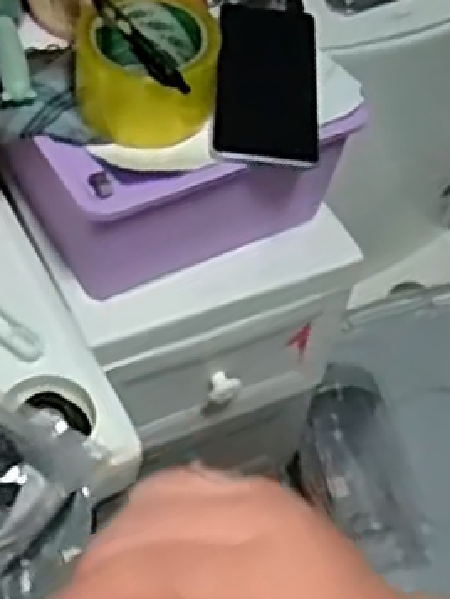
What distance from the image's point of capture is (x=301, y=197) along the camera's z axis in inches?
32.71

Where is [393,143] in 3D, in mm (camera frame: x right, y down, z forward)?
(204, -190, 1297)

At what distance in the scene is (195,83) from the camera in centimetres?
74.6

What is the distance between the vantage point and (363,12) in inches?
42.31

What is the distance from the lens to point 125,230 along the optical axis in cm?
74.3

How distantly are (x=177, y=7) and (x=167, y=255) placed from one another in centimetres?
18.5

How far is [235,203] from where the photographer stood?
2.604ft

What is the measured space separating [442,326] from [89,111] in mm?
596

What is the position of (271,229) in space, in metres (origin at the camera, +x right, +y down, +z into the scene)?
(0.036, -0.056, 0.846)

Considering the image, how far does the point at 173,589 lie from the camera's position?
29.0 cm

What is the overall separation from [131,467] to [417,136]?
0.731 metres

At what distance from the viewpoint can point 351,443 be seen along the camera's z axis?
1.073 metres

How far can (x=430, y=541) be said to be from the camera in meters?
1.020

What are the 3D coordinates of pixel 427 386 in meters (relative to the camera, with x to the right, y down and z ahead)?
(0.215, 0.092, 1.155)

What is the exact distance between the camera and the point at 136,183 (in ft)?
2.364
